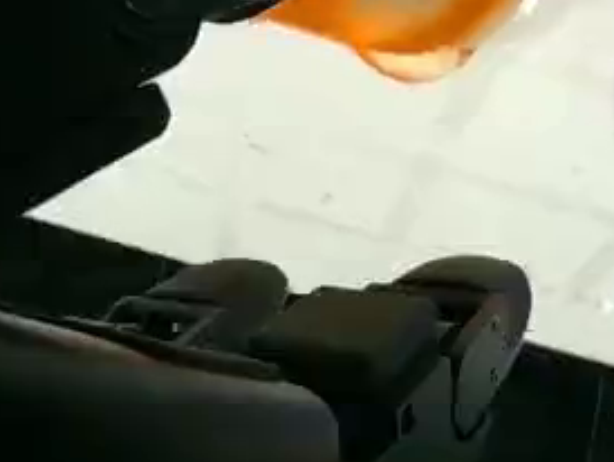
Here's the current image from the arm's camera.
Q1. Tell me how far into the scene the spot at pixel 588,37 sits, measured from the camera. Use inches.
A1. About 9.9 inches from the camera.

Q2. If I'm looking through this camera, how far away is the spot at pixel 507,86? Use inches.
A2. It's 11.1 inches away.

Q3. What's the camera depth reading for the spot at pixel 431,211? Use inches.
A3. The camera is 14.8 inches from the spot at pixel 431,211.

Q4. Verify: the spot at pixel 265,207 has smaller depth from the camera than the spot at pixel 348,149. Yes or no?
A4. no

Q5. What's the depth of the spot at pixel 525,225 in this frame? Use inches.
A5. 14.4 inches.

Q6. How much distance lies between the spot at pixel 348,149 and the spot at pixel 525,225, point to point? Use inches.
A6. Straight line: 3.3 inches.

